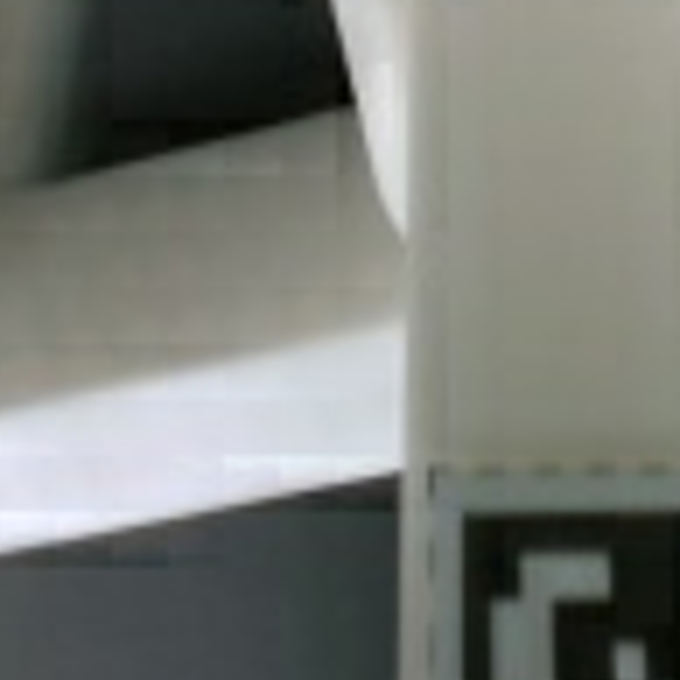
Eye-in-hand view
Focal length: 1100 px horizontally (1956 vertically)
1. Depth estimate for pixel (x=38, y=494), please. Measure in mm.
199
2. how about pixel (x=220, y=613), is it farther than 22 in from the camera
no
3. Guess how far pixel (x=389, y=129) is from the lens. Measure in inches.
5.5
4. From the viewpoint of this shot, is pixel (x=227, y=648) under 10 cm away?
no
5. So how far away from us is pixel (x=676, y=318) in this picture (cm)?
9.9
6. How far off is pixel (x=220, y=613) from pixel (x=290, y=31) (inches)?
4.2
